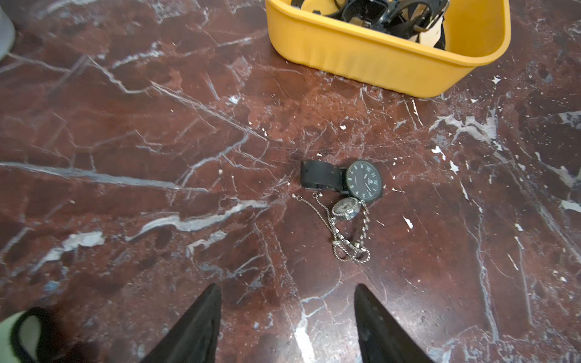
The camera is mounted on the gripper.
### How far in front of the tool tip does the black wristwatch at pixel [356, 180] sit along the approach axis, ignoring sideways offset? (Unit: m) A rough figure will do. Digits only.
0.11

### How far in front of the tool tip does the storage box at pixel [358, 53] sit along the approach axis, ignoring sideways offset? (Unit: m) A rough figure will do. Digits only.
0.17

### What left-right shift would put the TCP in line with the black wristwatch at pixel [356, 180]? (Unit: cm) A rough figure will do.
right by 6

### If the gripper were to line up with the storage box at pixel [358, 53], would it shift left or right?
right

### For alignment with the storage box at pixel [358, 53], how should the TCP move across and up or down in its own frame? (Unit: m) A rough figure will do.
right by 0.07, up by 0.10

